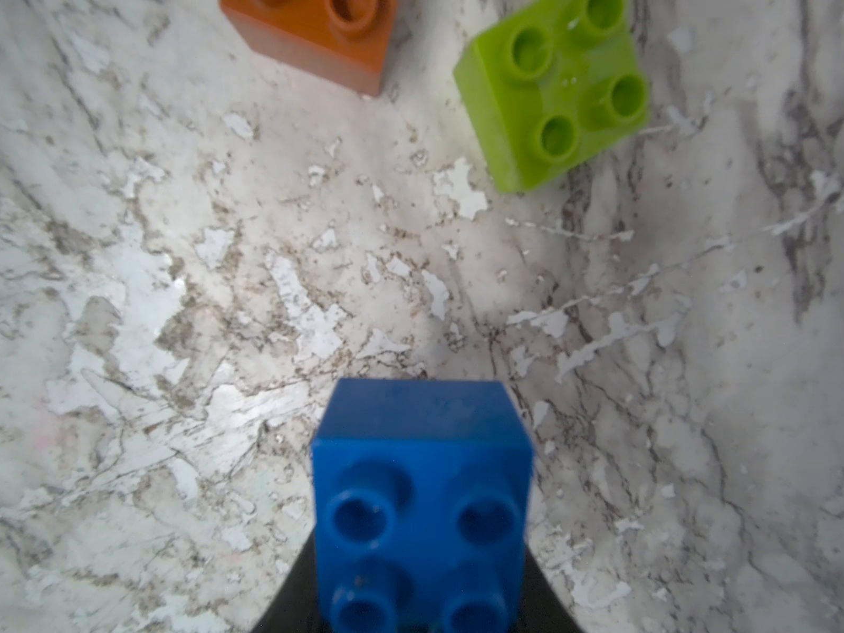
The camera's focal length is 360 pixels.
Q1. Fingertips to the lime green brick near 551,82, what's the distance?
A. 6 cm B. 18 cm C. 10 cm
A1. C. 10 cm

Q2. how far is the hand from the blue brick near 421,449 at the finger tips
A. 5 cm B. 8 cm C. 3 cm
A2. A. 5 cm

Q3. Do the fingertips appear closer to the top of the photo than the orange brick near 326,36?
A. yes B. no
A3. B. no

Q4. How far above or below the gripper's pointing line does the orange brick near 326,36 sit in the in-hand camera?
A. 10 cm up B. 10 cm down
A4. A. 10 cm up

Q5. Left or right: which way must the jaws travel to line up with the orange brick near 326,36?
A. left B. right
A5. A. left

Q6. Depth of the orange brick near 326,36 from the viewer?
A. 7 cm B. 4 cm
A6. A. 7 cm

